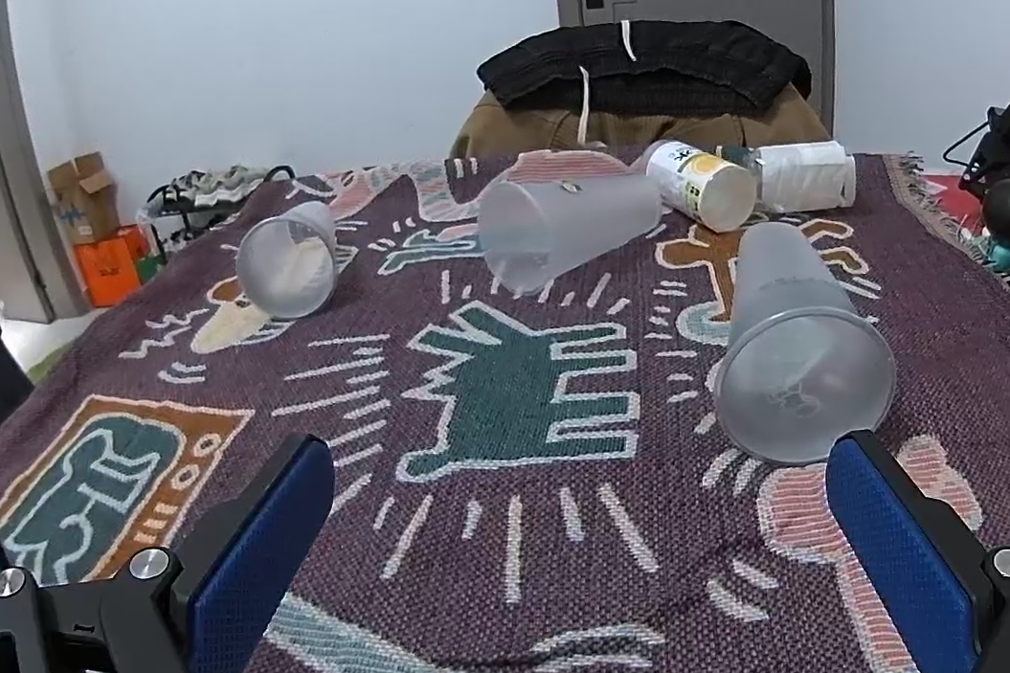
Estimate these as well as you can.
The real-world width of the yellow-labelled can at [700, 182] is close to 0.058 meters.
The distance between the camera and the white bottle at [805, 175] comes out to 0.512 meters.
